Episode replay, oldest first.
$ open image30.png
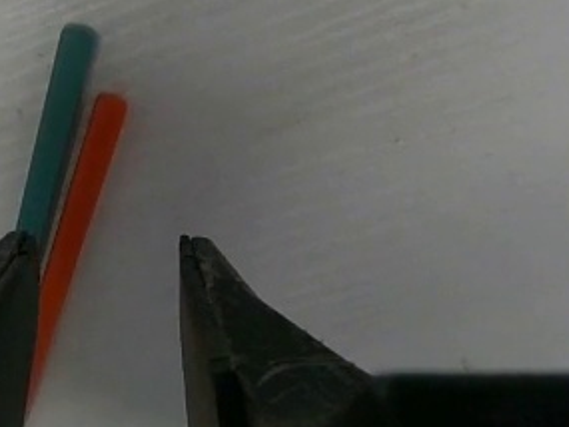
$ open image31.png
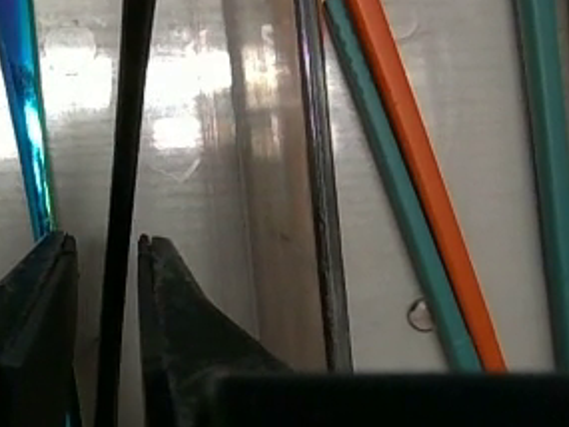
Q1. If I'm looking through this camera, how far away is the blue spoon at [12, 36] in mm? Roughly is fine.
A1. Approximately 168 millimeters

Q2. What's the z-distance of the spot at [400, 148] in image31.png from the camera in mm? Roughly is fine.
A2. Approximately 195 millimeters

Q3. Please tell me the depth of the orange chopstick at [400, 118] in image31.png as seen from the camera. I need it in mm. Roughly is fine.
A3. Approximately 192 millimeters

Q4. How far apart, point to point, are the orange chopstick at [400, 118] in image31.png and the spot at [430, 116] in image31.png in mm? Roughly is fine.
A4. Approximately 10 millimeters

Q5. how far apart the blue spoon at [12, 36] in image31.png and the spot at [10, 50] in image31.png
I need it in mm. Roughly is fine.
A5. Approximately 3 millimeters

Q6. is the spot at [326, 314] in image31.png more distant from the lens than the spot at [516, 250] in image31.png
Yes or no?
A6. No

